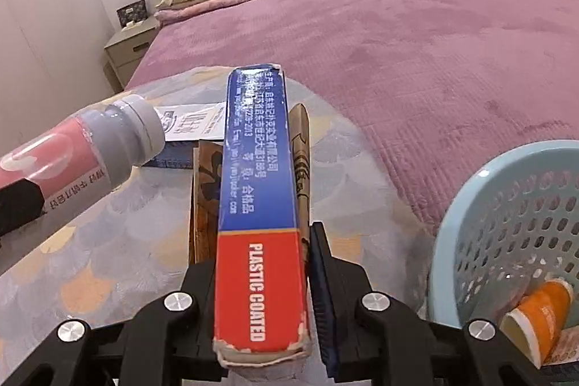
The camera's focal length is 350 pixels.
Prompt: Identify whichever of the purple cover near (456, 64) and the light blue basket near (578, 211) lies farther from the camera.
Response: the purple cover

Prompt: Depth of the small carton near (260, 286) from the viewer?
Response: roughly 2.7 inches

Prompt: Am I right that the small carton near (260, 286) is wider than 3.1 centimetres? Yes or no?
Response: no

